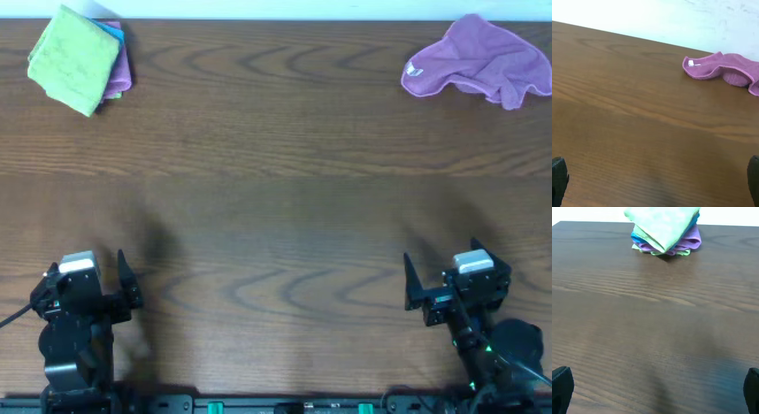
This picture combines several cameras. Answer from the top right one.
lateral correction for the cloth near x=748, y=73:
right
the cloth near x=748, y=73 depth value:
42.7 cm
